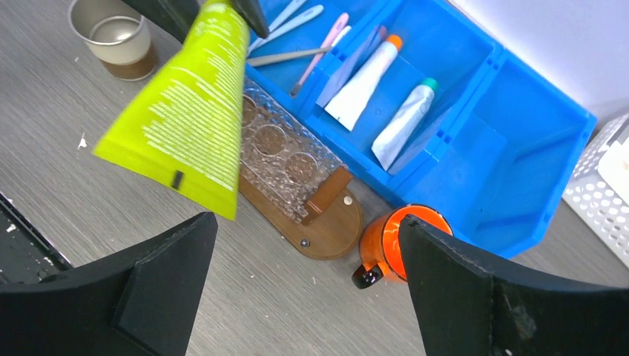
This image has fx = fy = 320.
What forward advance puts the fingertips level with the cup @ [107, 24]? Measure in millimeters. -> 333
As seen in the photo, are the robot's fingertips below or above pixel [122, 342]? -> above
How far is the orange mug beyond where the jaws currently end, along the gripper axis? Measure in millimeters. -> 79
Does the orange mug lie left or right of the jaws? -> right
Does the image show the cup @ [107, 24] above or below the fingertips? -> above
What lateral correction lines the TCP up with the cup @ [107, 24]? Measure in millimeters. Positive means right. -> -255
